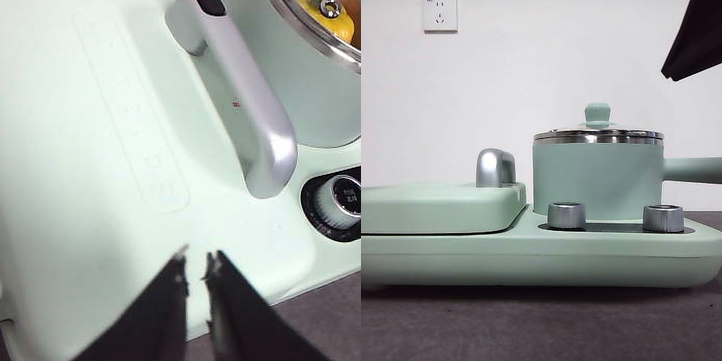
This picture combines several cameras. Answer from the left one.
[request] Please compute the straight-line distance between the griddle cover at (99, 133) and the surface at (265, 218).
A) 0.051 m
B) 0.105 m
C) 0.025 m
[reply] B
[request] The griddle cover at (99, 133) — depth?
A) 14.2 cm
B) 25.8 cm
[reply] B
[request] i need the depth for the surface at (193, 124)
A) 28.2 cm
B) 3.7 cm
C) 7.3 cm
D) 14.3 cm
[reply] A
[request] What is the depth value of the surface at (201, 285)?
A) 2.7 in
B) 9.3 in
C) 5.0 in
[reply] B
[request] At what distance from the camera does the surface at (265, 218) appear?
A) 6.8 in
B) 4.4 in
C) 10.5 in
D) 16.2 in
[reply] C
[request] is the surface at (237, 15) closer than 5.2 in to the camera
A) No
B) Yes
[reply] A
